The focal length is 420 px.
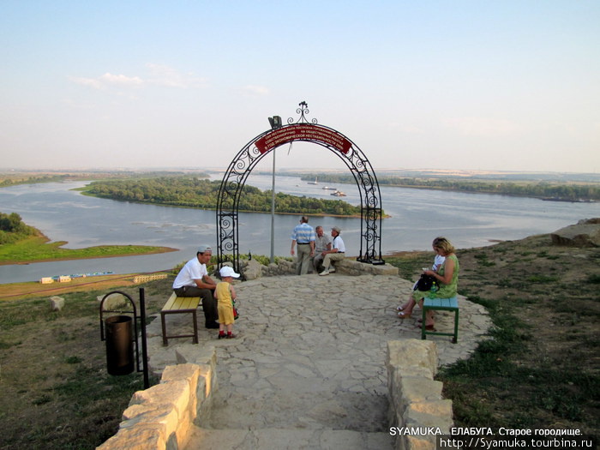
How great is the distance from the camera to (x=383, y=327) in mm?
5473

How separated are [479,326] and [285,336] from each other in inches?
99.3

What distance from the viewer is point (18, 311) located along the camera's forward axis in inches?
309

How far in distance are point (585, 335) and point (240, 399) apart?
150 inches

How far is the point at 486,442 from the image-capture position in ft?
8.80

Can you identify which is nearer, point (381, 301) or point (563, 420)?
point (563, 420)

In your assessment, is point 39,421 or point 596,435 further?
point 39,421

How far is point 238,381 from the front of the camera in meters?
3.94

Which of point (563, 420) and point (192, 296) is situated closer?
point (563, 420)

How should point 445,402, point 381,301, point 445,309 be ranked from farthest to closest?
point 381,301 > point 445,309 > point 445,402

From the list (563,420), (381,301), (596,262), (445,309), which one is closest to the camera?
(563,420)

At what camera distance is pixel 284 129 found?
8.81 metres

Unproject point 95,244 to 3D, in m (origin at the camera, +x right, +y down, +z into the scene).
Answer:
(-18.90, 1.82, 38.50)

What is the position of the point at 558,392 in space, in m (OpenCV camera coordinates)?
(2.07, 1.34, 3.34)

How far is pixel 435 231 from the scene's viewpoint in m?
41.8

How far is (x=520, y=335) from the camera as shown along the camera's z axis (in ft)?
16.1

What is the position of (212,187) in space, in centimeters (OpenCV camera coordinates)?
(-1683, -722, 7975)

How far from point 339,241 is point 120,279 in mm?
18350

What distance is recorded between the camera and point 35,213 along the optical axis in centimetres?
6141

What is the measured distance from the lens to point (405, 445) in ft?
7.06

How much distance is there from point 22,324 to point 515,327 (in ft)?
24.9

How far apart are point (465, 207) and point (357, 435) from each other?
68.0 meters

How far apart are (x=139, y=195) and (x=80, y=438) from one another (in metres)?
78.8
